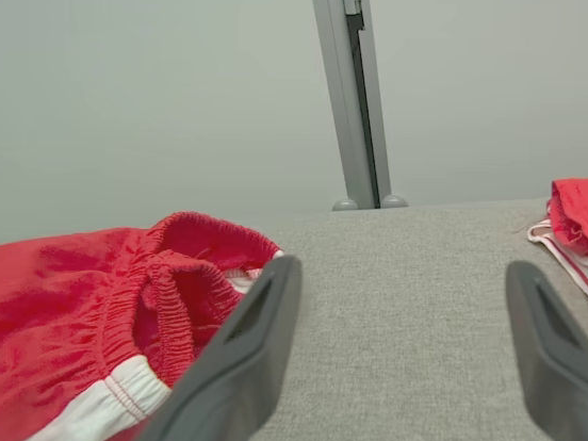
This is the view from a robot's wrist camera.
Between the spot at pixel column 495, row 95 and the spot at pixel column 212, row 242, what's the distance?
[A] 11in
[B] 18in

B

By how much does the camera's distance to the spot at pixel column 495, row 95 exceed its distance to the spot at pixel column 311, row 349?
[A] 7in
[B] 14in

B

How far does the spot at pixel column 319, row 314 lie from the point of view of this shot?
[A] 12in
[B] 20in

A

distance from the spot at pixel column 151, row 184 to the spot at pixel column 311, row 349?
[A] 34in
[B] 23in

B

